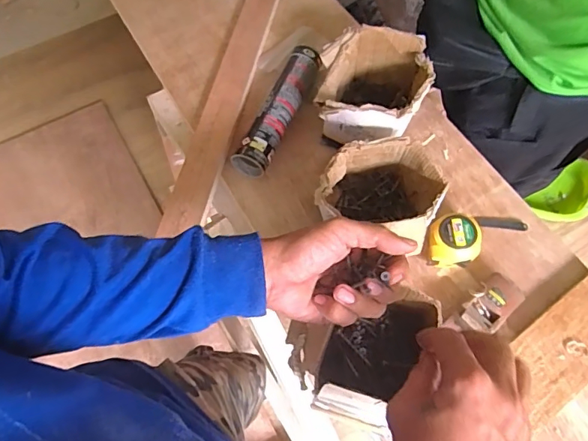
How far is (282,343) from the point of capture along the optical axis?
1.379m

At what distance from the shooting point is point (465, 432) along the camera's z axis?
11.20 inches

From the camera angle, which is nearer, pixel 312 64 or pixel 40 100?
pixel 312 64

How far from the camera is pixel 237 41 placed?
752 millimetres

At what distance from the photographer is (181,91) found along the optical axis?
0.728m

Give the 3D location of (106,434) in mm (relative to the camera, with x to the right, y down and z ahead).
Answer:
(-129, 147, 323)

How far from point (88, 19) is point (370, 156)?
2.044 metres

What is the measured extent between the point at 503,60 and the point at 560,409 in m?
0.475

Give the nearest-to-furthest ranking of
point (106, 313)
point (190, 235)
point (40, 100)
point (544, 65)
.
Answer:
1. point (106, 313)
2. point (190, 235)
3. point (544, 65)
4. point (40, 100)

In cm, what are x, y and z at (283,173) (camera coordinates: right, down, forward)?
(-1.5, -6.5, 65.6)

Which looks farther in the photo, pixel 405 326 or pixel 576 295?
pixel 576 295

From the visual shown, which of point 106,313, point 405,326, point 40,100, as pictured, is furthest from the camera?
point 40,100

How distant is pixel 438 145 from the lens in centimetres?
66.9

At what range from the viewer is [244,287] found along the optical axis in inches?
15.52

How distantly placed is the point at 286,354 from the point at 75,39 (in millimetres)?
1677

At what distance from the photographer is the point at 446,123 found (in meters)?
0.682

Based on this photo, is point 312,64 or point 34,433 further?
point 312,64

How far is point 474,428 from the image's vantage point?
0.938ft

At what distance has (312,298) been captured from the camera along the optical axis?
16.12 inches

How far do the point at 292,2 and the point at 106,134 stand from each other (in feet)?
4.298

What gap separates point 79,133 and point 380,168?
1.619 metres

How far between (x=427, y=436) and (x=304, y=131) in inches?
18.93

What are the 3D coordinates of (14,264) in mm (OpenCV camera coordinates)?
(-198, 31, 334)
